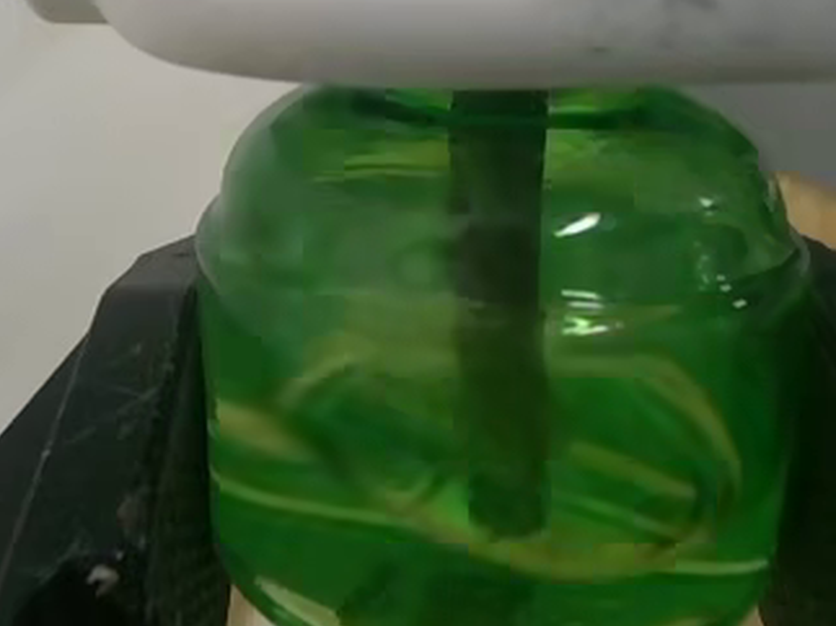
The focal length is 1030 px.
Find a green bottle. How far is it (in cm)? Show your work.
Position in the image: (412, 435)
Opposite edges: (209, 390), (791, 394)
Apparent size = √((791 − 209)² + (394 − 390)²) = 582 px
Actual size ≈ 3.8 cm
Distance from the camera = focal length × actual size / apparent size = 1030 × 3.8 / 582 = 6.7 cm
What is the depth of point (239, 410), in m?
0.066
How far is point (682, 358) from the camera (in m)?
0.063
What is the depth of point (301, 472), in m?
0.064
